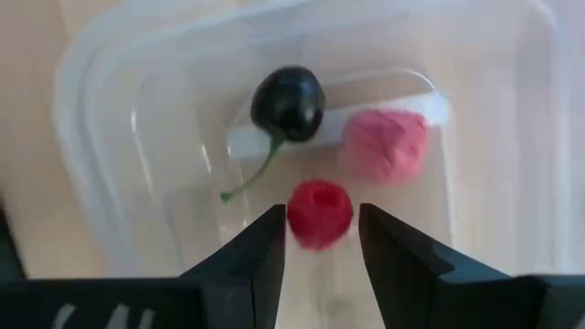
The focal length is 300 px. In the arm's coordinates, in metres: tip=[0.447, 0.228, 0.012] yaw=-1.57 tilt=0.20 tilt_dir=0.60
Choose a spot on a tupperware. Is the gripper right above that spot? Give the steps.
Tupperware: pixel (111, 109)
Going straight down, the gripper lands at: (323, 217)
Gap right in the image ≈ -0.079 m
Gap up in the image ≈ 0.039 m
Image right, in the arm's axes = (cos(yaw), sin(yaw)) = (cos(-1.57), sin(-1.57)) = (0.001, -1.000)
Image up, in the arm's axes = (-sin(yaw), cos(yaw)) = (1.000, 0.001)
Move = gap right * image right + gap up * image up = -0.079 * (0.001, -1.000) + 0.039 * (1.000, 0.001) = (0.039, 0.079) m
Target = tip + move = (0.447, 0.228) + (0.039, 0.079) = (0.486, 0.307) m
Distance to move = sqrt(0.039^2 + 0.079^2) = 0.088 m
Lined up (within 0.02 m)? 0.088 >= 0.02, so no
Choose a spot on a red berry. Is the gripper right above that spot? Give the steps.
Red berry: pixel (319, 213)
Going straight down, the gripper lands at: (323, 217)
Gap right in the image ≈ -0.001 m
Gap up in the image ≈ 0.005 m
Image right, in the arm's axes = (cos(yaw), sin(yaw)) = (cos(-1.57), sin(-1.57)) = (0.001, -1.000)
Image up, in the arm's axes = (-sin(yaw), cos(yaw)) = (1.000, 0.001)
Move = gap right * image right + gap up * image up = -0.001 * (0.001, -1.000) + 0.005 * (1.000, 0.001) = (0.005, 0.001) m
Target = tip + move = (0.447, 0.228) + (0.005, 0.001) = (0.452, 0.229) m
Distance to move = sqrt(0.005^2 + 0.001^2) = 0.005 m
Lined up (within 0.02 m)? 0.005 < 0.02, so yes
